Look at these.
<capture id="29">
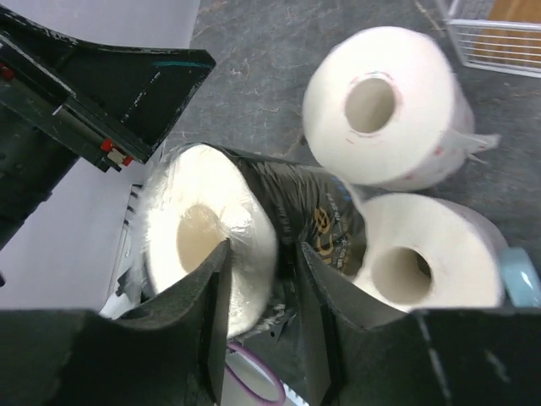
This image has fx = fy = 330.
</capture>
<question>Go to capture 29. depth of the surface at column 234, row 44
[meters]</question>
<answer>approximately 0.486 m</answer>
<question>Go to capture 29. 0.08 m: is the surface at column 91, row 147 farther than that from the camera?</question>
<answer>yes</answer>
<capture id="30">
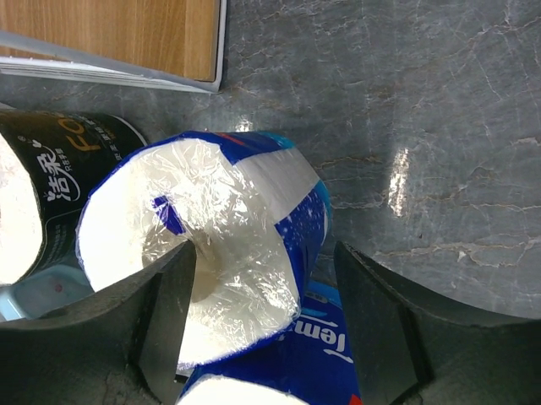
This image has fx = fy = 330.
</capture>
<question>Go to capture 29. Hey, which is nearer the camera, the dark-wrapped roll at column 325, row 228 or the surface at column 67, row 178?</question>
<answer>the dark-wrapped roll at column 325, row 228</answer>
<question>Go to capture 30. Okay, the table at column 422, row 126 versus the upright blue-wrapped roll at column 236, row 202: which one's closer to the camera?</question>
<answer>the upright blue-wrapped roll</answer>
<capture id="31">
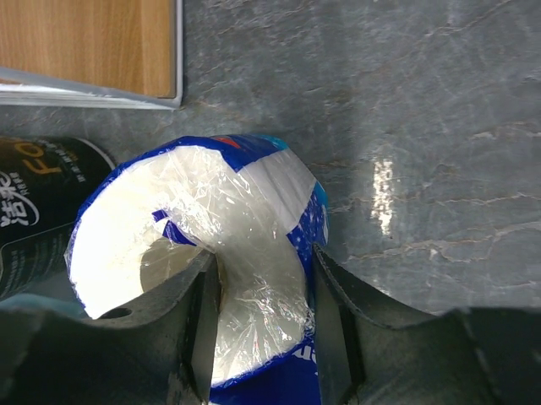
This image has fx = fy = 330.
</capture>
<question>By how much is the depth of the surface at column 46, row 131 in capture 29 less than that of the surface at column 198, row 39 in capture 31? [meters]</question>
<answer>0.041 m</answer>
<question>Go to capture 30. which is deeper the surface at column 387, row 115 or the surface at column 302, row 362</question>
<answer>the surface at column 387, row 115</answer>
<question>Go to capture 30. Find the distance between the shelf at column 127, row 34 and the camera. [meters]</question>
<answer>approximately 0.227 m</answer>
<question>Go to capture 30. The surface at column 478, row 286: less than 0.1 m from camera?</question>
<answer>no</answer>
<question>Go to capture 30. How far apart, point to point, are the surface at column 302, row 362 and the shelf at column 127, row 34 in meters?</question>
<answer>approximately 0.237 m</answer>
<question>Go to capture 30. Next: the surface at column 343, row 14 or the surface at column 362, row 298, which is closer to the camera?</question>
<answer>the surface at column 362, row 298</answer>
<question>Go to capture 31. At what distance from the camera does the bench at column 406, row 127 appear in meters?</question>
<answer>approximately 0.206 m</answer>
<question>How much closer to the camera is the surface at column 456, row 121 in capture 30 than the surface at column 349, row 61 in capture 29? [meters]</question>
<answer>0.042 m</answer>
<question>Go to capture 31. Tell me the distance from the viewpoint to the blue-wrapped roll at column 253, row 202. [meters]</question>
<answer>approximately 0.123 m</answer>
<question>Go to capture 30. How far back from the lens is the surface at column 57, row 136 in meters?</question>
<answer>approximately 0.185 m</answer>
